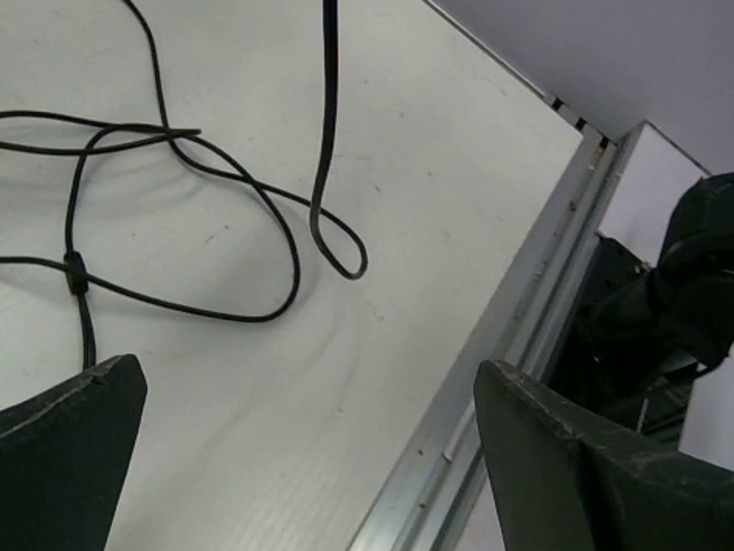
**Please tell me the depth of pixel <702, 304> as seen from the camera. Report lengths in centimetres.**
32.4 centimeters

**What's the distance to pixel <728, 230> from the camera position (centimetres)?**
30.5 centimeters

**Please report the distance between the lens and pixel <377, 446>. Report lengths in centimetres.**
32.0 centimeters

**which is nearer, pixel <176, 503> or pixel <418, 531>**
pixel <176, 503>

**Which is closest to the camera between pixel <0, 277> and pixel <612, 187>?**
pixel <0, 277>

